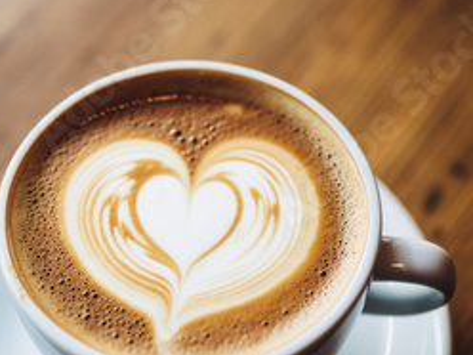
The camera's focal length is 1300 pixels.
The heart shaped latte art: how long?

About 6.9 cm

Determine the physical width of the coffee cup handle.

About 2.4 cm

